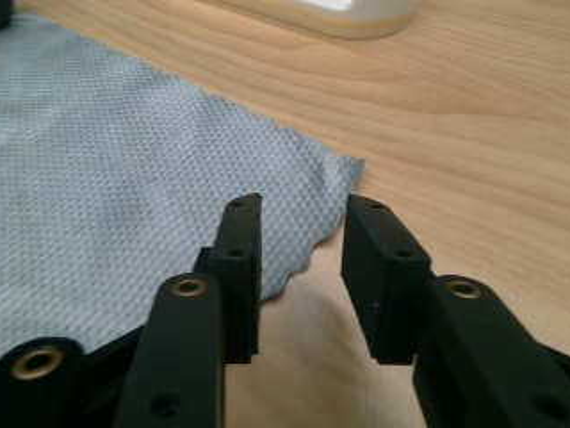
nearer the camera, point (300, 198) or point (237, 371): point (237, 371)
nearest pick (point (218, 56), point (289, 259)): point (289, 259)
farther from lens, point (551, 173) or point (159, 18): point (159, 18)
